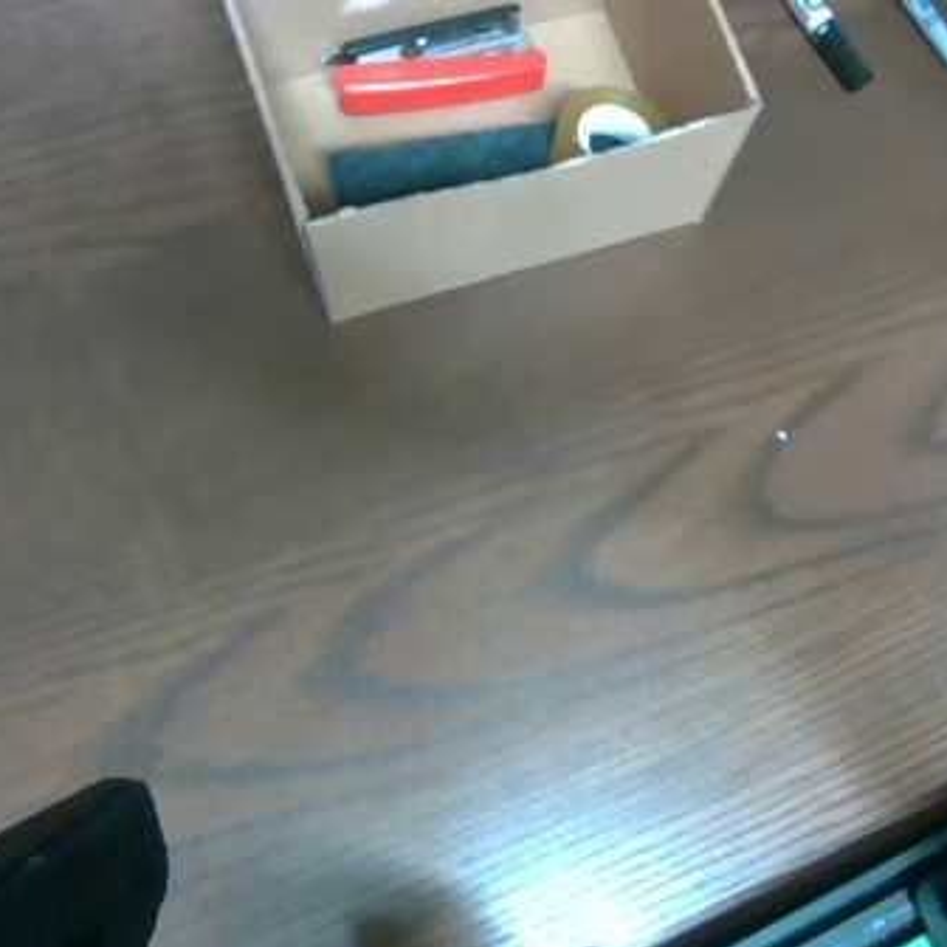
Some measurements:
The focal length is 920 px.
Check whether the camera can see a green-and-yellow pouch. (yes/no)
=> no
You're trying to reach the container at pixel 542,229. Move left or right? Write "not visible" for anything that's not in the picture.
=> left
